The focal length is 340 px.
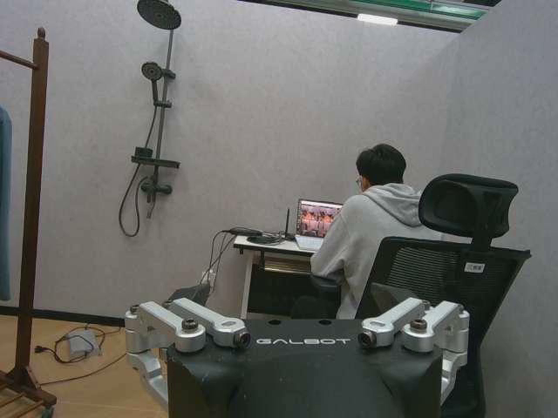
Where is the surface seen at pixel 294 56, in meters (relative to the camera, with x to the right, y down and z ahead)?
(0.121, -0.972, 2.124)

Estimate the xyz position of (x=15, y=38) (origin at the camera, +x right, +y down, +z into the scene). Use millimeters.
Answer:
(-1594, -1063, 2080)

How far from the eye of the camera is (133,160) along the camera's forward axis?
202.1 cm

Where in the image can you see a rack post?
(34, 218)

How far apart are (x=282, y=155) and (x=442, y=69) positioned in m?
1.16

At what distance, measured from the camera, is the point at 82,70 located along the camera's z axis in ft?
6.88

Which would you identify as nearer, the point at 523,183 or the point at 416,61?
the point at 523,183

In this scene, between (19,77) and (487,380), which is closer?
(487,380)

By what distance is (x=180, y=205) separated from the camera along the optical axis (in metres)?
2.17

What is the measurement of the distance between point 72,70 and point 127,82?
34.6 cm

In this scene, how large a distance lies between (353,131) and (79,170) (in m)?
1.75

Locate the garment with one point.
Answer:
[4, 201]

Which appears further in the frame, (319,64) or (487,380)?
(319,64)

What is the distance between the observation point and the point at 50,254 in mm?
2174

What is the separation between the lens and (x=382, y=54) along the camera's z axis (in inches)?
84.12

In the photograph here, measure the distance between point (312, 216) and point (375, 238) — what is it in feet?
2.69

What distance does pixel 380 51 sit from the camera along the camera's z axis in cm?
213.6

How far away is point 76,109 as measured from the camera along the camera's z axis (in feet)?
6.94

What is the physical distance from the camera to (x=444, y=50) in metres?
2.14
